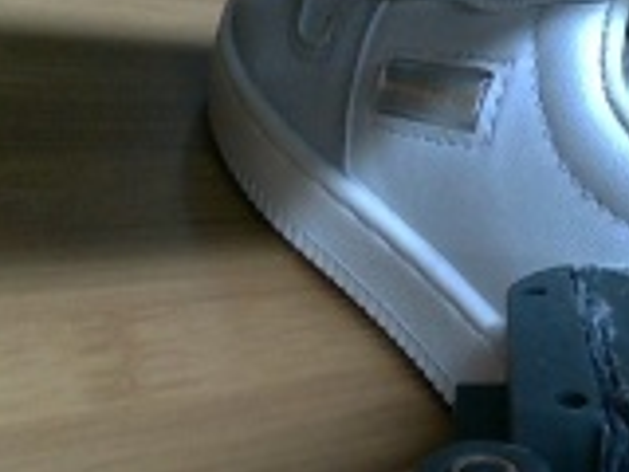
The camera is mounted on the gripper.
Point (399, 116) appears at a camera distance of 144 millimetres.
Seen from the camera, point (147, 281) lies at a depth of 151 millimetres.
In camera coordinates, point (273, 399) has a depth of 135 millimetres.
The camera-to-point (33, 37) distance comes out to 199 millimetres.
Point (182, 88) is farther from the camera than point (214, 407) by 65 millimetres.
